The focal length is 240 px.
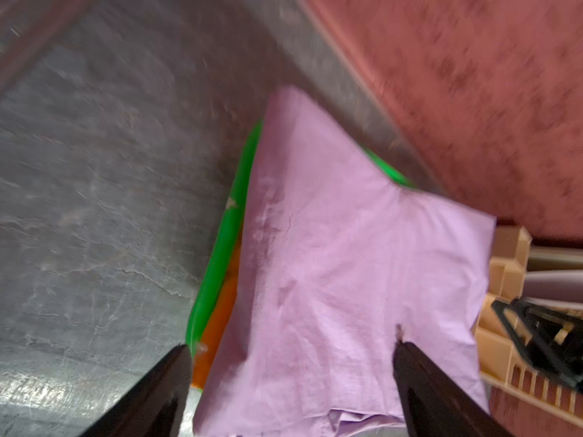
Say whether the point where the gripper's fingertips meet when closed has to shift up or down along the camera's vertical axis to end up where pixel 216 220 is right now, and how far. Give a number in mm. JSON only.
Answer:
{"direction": "up", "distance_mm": 47}

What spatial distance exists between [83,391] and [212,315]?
0.531 feet

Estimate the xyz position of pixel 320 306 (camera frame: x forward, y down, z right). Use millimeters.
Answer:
(203, 68, 24)

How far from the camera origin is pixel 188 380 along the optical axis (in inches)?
3.82

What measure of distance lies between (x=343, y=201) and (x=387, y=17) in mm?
317

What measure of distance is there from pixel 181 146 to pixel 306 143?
161mm

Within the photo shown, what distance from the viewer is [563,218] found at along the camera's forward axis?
529 millimetres

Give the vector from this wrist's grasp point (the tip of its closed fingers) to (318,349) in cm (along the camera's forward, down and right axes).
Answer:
(10.1, 4.9, 2.1)

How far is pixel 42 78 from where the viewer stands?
218mm

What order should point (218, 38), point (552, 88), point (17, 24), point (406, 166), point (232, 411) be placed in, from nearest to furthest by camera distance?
point (232, 411)
point (17, 24)
point (218, 38)
point (552, 88)
point (406, 166)

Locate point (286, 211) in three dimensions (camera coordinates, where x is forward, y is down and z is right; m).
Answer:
(0.181, -0.005, -0.004)

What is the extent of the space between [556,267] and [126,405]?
816 mm

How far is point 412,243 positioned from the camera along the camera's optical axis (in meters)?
0.293

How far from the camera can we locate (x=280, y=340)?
175 mm

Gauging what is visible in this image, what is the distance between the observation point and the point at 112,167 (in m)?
0.244

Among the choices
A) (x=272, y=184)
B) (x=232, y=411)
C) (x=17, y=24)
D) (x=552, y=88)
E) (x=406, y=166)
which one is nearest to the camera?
(x=232, y=411)

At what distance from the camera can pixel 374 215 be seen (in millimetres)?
250

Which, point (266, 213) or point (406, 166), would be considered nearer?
point (266, 213)

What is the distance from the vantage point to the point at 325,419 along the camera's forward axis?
7.65 inches

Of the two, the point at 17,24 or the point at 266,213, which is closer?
the point at 266,213

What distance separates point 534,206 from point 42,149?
826 millimetres

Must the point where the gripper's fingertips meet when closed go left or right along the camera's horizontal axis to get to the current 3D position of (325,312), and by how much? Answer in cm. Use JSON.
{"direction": "right", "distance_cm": 2.7}

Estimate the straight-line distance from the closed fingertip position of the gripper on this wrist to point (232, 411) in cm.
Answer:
7.7

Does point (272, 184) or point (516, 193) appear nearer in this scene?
point (272, 184)

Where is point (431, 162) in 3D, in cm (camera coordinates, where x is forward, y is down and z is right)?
(56.5, -12.2, 32.6)

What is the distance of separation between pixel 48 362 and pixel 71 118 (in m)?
0.207

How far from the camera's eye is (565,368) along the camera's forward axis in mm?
283
